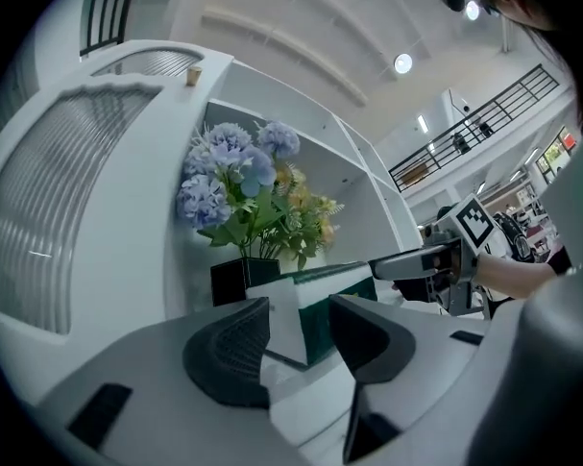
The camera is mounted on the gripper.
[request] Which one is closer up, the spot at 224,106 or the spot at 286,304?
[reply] the spot at 286,304
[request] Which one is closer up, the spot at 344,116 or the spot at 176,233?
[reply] the spot at 176,233
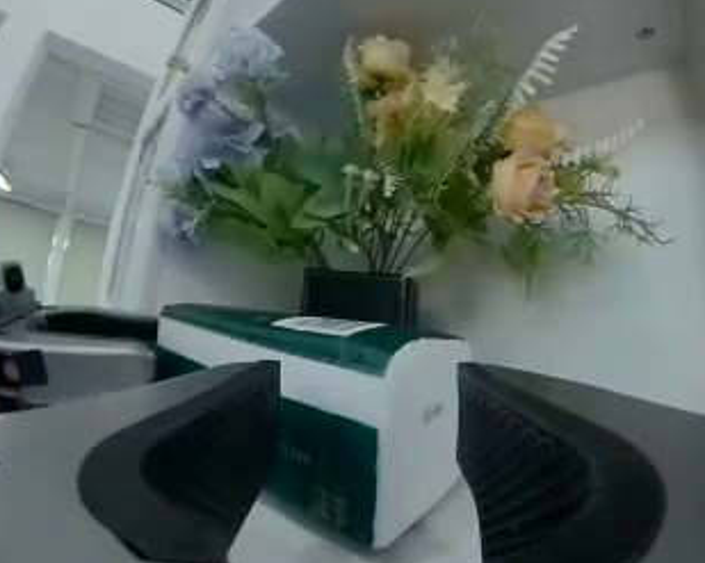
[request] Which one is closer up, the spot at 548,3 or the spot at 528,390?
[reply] the spot at 528,390
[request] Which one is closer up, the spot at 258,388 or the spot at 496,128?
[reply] the spot at 258,388
